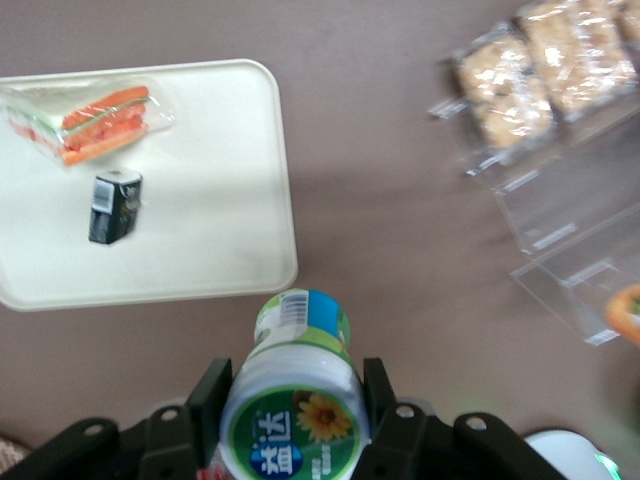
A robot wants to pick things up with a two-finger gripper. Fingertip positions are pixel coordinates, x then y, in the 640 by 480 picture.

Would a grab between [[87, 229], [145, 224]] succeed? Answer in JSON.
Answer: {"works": true}

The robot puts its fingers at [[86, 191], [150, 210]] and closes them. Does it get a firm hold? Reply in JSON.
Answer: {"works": true}

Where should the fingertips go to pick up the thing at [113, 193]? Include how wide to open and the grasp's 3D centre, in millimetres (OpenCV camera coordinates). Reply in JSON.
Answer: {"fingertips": [[84, 195], [151, 214]], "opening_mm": 74, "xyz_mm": [-228, -39, 425]}

